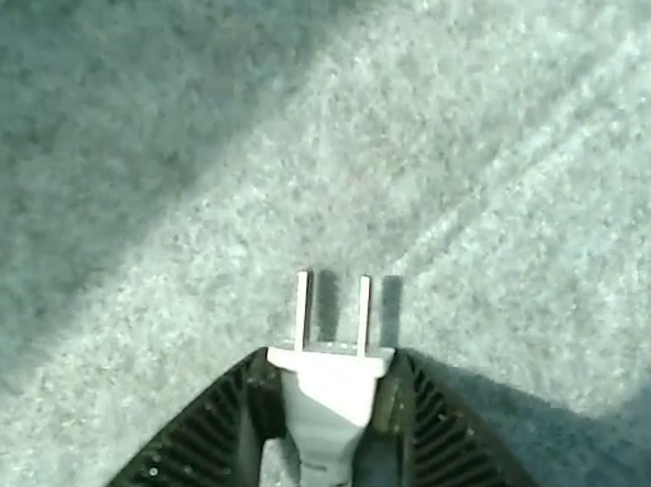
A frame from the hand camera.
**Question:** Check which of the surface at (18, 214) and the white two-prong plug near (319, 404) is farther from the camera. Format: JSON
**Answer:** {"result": "surface at (18, 214)"}

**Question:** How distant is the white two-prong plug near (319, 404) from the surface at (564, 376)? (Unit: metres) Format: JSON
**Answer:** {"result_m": 0.054}

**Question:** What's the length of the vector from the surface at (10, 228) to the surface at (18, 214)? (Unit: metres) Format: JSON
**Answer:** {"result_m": 0.003}

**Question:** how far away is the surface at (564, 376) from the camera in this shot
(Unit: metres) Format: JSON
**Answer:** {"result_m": 0.120}

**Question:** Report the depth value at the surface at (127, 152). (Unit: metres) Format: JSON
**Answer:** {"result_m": 0.129}

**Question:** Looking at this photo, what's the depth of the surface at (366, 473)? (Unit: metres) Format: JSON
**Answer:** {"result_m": 0.117}

